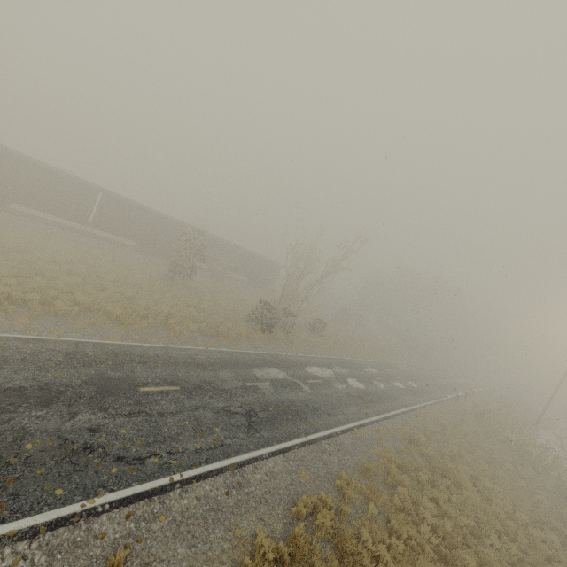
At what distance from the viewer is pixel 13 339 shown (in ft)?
32.3

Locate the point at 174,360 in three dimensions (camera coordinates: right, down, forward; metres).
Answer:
(-5.05, 3.54, 13.09)

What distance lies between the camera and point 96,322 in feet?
44.5

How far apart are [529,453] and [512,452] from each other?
1.26 metres

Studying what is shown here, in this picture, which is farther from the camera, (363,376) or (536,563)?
(363,376)

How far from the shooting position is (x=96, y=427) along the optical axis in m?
7.79

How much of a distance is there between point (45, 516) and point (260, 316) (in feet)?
60.0

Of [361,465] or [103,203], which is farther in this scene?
[103,203]

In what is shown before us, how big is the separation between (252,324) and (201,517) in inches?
715

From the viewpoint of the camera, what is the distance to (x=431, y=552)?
29.3ft

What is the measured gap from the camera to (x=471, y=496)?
517 inches

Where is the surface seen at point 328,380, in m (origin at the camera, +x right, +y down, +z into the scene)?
(3.04, 6.58, 19.23)

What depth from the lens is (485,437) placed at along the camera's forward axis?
2272 centimetres

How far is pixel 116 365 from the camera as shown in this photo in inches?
426

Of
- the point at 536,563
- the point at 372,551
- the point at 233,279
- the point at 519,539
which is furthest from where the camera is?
the point at 233,279

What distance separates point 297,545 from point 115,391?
702cm

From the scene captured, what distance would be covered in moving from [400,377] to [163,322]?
24.1 meters

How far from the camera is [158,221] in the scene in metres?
31.2

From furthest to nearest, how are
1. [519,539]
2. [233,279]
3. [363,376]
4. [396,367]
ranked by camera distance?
[233,279]
[396,367]
[363,376]
[519,539]

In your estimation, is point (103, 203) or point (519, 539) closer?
point (519, 539)

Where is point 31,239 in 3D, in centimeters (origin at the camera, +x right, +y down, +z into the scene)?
(-1875, -326, 2109)
